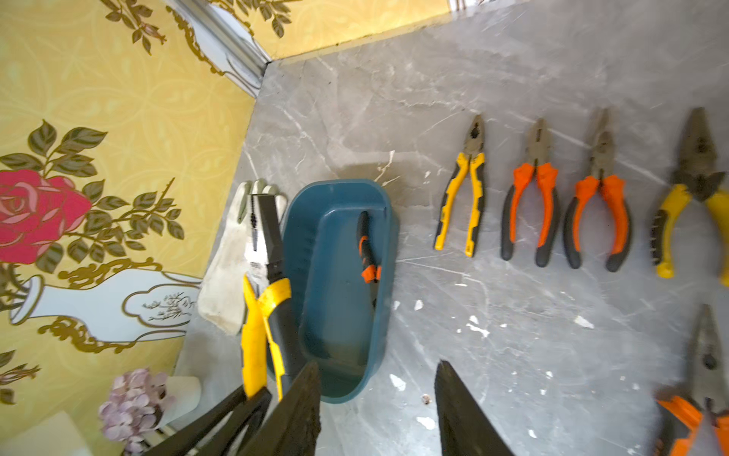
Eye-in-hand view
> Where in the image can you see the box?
[334, 281]
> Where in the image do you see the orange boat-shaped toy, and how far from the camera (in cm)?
not in the image
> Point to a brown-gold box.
not in frame
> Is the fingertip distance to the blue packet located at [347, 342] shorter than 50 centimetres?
not in this picture
